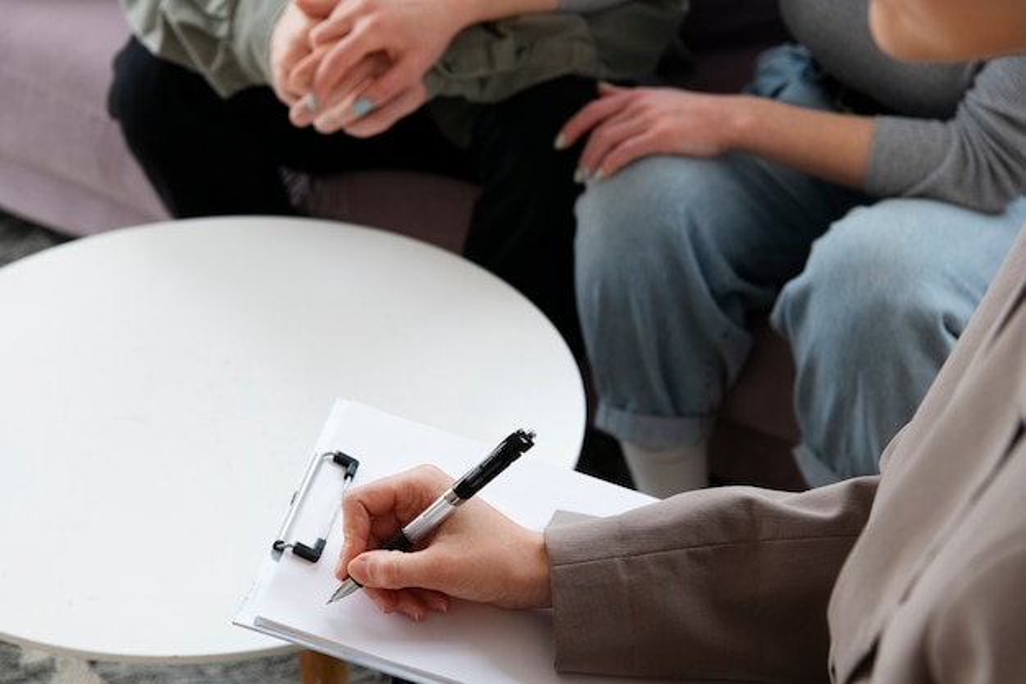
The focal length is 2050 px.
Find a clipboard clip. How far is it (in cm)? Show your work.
Position in the image: (302, 496)
Opposite edges: (292, 551), (340, 451)
Size in the image = sqrt((340 - 292)**2 + (551 - 451)**2) = 111 px
True size ~ 6.6 cm
Depth = focal length * true size / size in the image = 2050 * 6.6 / 111 = 121.9 cm
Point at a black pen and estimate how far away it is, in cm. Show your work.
Position in the image: (449, 501)
Opposite edges: (328, 602), (531, 432)
Size in the image = sqrt((531 - 328)**2 + (602 - 432)**2) = 265 px
True size ~ 15.3 cm
Depth = focal length * true size / size in the image = 2050 * 15.3 / 265 = 118.4 cm
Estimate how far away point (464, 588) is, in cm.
117.8
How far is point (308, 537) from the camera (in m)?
1.239
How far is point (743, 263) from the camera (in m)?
1.667
